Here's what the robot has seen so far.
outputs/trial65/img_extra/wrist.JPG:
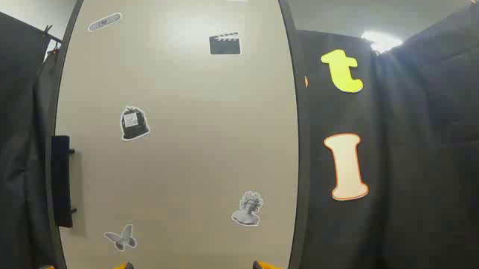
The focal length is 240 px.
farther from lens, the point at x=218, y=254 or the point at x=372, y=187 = the point at x=372, y=187
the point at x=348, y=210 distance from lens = 87.2 centimeters
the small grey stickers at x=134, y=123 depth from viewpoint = 30.2 centimeters
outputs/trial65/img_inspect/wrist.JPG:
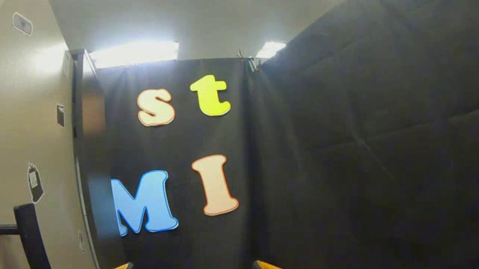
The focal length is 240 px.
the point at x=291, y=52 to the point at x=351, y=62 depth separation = 26.0 centimeters
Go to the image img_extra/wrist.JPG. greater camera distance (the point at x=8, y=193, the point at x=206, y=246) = the point at x=8, y=193
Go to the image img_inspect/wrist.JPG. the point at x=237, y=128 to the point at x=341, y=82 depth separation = 37.6 centimeters
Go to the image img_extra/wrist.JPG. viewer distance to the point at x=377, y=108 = 91.3 centimeters
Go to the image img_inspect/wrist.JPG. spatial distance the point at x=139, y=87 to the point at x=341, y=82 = 95.9 centimeters
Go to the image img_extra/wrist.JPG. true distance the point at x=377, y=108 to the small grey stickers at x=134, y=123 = 97.9 centimeters
